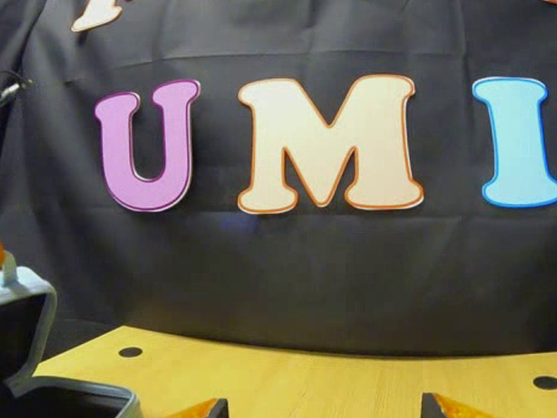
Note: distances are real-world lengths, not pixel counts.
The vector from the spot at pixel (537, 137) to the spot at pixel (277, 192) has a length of 0.558 meters.
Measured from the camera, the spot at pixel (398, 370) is 0.669 meters away.
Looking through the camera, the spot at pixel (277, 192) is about 0.781 meters away.
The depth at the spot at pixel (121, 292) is 0.906 meters.
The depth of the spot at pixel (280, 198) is 0.779 meters.
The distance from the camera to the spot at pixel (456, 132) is 0.709 meters.
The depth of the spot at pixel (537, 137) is 0.655 meters.
